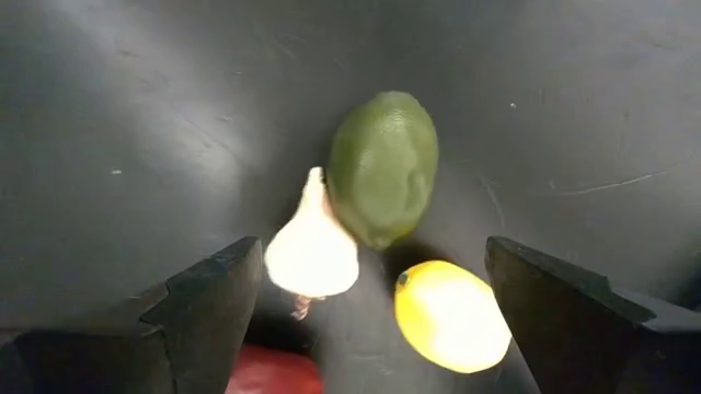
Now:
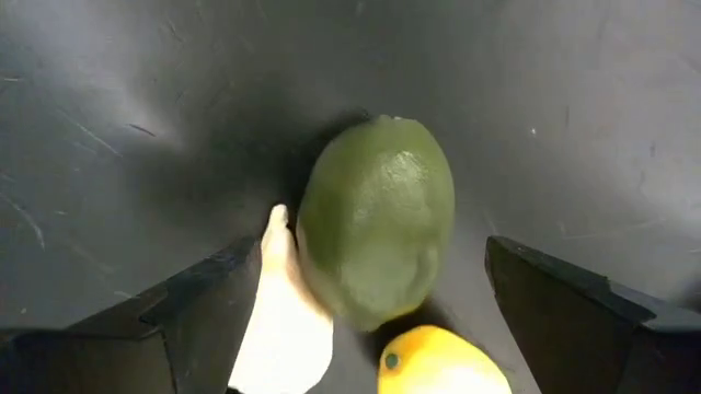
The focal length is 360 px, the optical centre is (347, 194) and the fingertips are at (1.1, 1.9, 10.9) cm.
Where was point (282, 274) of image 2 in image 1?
[319, 210]
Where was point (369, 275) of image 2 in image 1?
[376, 198]
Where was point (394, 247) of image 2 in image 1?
[392, 178]
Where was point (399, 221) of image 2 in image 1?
[394, 158]
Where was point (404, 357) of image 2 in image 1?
[413, 275]
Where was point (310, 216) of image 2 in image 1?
[334, 164]
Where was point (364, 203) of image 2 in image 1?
[369, 147]
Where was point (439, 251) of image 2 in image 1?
[426, 180]
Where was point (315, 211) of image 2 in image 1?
[337, 159]
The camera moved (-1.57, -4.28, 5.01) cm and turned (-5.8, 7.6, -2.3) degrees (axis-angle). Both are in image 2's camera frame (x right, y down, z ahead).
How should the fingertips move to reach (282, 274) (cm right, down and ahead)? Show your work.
Same point in image 1: (319, 210)
Lens distortion: small
Without the rotation = (319, 210) rotated by (5.8, -7.6, 2.3) degrees = (270, 171)
Shift in y = 171 − 274 = -103 px
Pixels from centre = 171 − 194 = -23 px
Depth = (focal length × move down − pixels from centre × move ahead) / shift = (360 × (-4.28) − (-23) × 5.01) / (-103) = (-1540.8 − (-115.23)) / (-103) = -1425.57 / (-103) = 13.8 cm
Right of the camera = (x − centre x) × depth / focal length = (282 − 347) × 13.8 / 360 = -2.5 cm
Down from the camera = (y − centre y) × depth / focal length = (274 − 194) × 13.8 / 360 = 3.1 cm
Offset = (right, down, depth) − fingertips = (-2.5, 3.1, 13.8) − (1.1, 1.9, 10.9) = (-3.6, 1.2, 2.9) cm
Between the fingers? no
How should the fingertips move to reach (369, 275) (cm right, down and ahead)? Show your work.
Same point in image 1: (376, 198)
Lens distortion: small
Without the rotation = (376, 198) rotated by (5.8, -7.6, 2.3) degrees = (329, 162)
Shift in y = 162 − 275 = -113 px
Pixels from centre = 162 − 194 = -32 px
Depth = (focal length × move down − pixels from centre × move ahead) / shift = (360 × (-4.28) − (-32) × 5.01) / (-113) = (-1540.8 − (-160.32)) / (-113) = -1380.48 / (-113) = 12.2 cm
Right of the camera = (x − centre x) × depth / focal length = (369 − 347) × 12.2 / 360 = 0.7 cm
Down from the camera = (y − centre y) × depth / focal length = (275 − 194) × 12.2 / 360 = 2.7 cm
Offset = (right, down, depth) − fingertips = (0.7, 2.7, 12.2) − (1.1, 1.9, 10.9) = (-0.4, 0.8, 1.3) cm
Between the fingers? maybe
